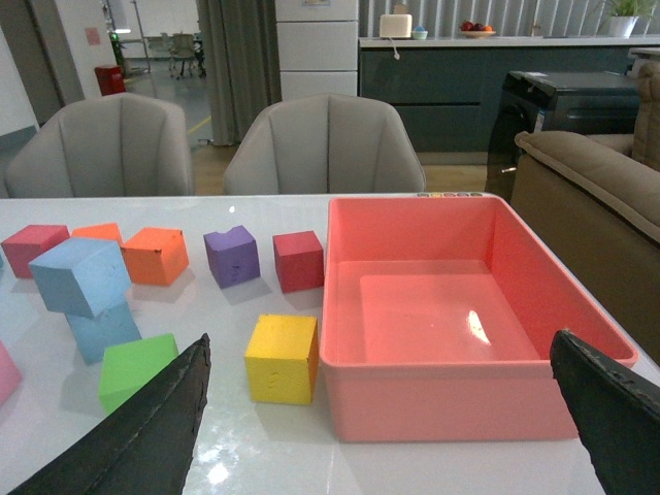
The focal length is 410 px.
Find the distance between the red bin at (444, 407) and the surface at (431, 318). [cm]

Approximately 18.4 cm.

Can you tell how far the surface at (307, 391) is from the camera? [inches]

15.3 in, roughly.

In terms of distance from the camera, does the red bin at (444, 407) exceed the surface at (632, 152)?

Nope.

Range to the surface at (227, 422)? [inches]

Depth: 15.4 in.

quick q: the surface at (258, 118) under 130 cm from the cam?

Yep.

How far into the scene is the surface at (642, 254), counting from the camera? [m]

It's 1.001 m away.

